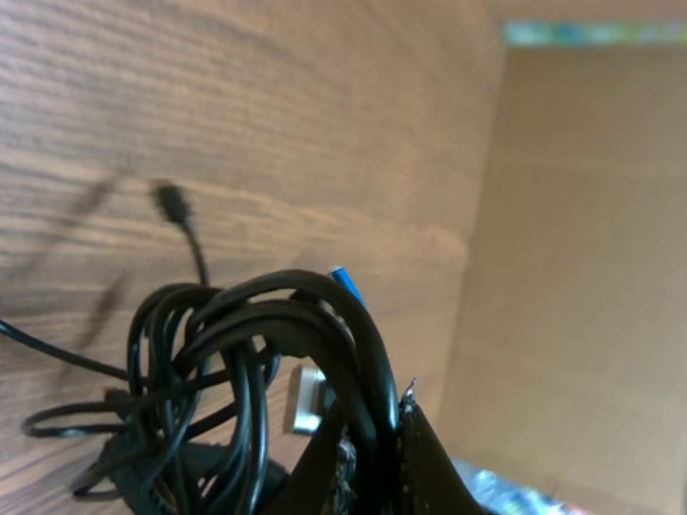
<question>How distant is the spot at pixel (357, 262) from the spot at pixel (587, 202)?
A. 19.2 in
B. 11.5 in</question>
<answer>A. 19.2 in</answer>
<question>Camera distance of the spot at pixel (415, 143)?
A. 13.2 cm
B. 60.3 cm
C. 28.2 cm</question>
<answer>B. 60.3 cm</answer>
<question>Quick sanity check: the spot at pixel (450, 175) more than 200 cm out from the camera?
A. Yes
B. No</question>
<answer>B. No</answer>
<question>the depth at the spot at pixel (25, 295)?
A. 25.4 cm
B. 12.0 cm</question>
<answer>A. 25.4 cm</answer>
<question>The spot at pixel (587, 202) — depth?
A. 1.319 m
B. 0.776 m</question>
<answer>B. 0.776 m</answer>
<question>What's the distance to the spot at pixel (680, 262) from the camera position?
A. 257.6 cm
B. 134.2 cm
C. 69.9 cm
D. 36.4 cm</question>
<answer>C. 69.9 cm</answer>
